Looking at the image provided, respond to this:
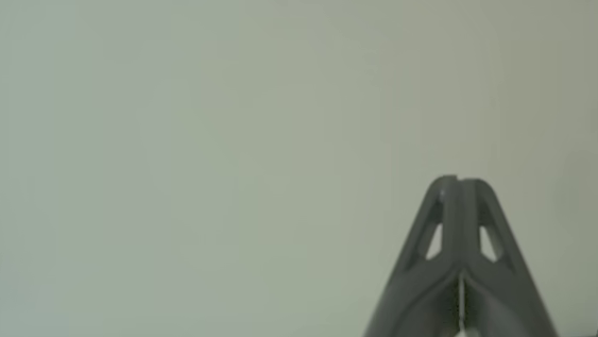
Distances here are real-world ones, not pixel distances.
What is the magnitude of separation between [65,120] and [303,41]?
0.339 meters

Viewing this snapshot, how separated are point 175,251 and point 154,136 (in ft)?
0.672

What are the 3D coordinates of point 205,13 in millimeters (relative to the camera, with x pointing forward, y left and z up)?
(705, 114, 196)

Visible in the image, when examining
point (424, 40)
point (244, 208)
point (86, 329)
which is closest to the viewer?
point (424, 40)

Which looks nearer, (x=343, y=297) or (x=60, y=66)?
(x=60, y=66)

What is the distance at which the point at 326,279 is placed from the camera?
2.995 ft

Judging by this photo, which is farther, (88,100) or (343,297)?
(343,297)

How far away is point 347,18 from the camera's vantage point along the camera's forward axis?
0.688 metres

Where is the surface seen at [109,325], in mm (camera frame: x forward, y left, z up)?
(1009, 312, -269)

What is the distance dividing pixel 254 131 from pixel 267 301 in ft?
1.072

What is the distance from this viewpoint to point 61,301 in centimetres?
98.7

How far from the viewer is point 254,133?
786 millimetres

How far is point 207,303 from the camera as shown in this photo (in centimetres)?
96.1

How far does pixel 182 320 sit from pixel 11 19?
1.754 ft

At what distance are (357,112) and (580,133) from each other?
1.125 feet

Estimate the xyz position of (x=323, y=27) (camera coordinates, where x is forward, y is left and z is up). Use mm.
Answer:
(698, -32, 185)

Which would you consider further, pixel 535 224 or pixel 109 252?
pixel 109 252

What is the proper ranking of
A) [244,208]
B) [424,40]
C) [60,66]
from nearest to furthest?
[424,40]
[60,66]
[244,208]

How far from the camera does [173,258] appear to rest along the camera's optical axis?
916 millimetres

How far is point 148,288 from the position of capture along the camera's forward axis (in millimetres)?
954

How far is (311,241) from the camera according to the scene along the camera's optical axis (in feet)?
2.876

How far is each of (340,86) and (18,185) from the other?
483 mm

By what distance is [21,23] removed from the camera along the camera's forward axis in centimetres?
73.6
